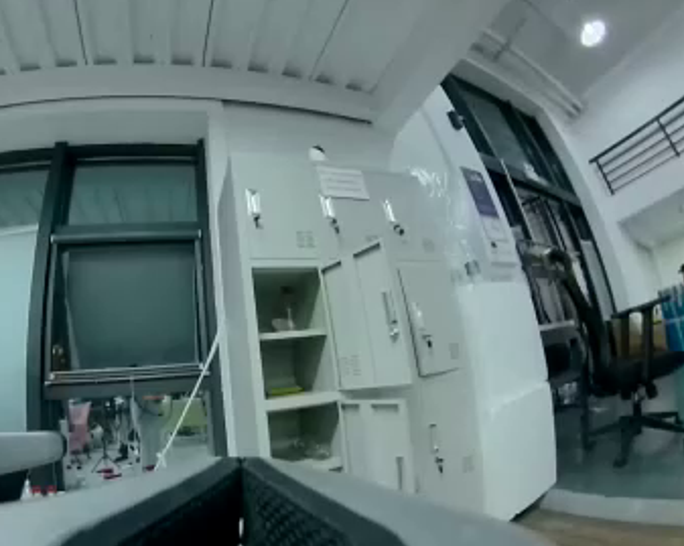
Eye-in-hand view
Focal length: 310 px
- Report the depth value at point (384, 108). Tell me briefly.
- Relative to the camera, point (384, 108) sits at a depth of 7.4 ft.
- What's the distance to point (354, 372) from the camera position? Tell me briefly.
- Along the camera's viewing axis, point (354, 372) is 3.1 ft out.
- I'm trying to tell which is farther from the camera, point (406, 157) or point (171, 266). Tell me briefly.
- Between point (406, 157) and point (171, 266), the one lying at greater depth is point (406, 157).
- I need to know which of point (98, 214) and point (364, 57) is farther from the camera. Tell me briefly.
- Between point (98, 214) and point (364, 57), the more distant from the lens is point (364, 57).
